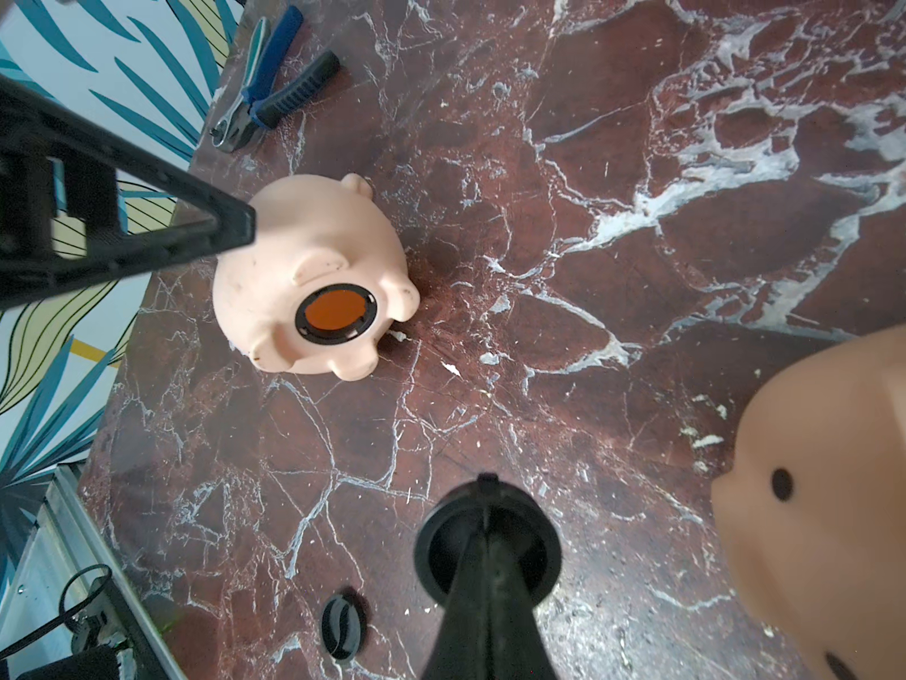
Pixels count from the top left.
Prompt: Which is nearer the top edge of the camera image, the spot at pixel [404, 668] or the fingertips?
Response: the fingertips

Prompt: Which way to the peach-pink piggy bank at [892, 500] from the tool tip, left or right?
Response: right

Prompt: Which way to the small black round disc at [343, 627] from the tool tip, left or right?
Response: left

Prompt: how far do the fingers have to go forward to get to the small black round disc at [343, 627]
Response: ~7.7 cm

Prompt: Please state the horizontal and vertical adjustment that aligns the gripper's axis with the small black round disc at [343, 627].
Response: left: 9.1 cm, down: 17.6 cm

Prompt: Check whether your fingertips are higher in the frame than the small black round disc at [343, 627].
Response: yes

